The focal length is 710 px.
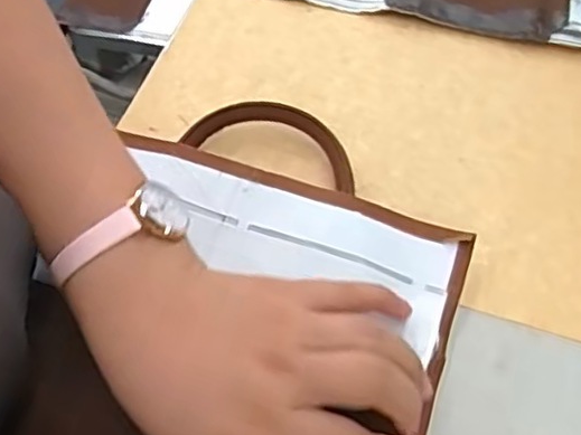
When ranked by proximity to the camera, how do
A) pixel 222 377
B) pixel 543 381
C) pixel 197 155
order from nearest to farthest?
pixel 222 377, pixel 543 381, pixel 197 155

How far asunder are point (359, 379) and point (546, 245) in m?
0.143

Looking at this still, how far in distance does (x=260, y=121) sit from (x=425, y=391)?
17.9 cm

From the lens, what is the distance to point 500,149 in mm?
412

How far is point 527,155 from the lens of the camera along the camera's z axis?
41.1 cm

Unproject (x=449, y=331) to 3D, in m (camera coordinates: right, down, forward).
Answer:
(0.079, 0.055, 0.359)

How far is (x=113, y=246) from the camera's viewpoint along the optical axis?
0.989 ft

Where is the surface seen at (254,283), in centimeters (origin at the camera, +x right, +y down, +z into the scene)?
(-1.6, 2.9, 32.6)

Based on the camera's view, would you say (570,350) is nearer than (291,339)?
No

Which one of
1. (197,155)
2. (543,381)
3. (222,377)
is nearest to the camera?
(222,377)

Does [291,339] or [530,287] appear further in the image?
[530,287]

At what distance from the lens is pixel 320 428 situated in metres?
0.299

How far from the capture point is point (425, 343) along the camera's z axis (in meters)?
0.352

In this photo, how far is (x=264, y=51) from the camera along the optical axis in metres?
0.445

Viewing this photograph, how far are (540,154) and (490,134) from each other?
30 mm

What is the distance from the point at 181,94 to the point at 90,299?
168 mm

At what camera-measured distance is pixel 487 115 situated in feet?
1.397

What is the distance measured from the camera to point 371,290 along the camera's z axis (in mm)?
339

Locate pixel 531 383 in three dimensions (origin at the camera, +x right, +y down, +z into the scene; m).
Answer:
(0.115, 0.077, 0.350)

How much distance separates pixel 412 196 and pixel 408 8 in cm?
14.1

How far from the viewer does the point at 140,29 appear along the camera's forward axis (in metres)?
0.853

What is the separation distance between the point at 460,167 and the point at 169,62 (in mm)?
189

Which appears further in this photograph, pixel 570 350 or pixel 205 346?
pixel 570 350
